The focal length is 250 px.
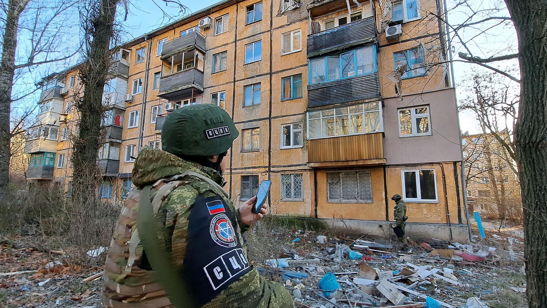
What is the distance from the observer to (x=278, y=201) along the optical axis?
44.0 ft

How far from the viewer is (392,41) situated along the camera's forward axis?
11.7 metres

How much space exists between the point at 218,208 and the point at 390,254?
28.3 ft

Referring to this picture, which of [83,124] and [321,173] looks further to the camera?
[321,173]

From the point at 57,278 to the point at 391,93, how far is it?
1261 cm

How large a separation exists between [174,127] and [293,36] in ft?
48.9

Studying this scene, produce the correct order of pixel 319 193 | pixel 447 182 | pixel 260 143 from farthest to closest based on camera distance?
pixel 260 143, pixel 319 193, pixel 447 182

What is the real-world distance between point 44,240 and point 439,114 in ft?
44.0

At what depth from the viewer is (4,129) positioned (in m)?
8.84

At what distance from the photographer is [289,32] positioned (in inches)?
579

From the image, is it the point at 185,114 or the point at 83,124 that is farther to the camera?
the point at 83,124

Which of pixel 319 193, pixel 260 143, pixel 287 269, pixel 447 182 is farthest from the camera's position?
pixel 260 143

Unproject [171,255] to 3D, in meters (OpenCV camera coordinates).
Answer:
(-0.43, 0.43, 1.05)

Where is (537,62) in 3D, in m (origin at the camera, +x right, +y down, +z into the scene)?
(2.99, -1.04, 2.77)

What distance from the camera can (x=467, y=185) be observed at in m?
19.8

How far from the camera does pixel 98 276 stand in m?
4.45

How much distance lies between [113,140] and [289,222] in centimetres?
1679

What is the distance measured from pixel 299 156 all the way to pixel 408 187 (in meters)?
5.32

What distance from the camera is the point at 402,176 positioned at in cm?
1078

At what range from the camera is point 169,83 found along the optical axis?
17.8 meters

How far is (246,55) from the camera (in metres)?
16.2

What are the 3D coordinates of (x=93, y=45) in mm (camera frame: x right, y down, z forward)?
(-4743, -2864, 6660)
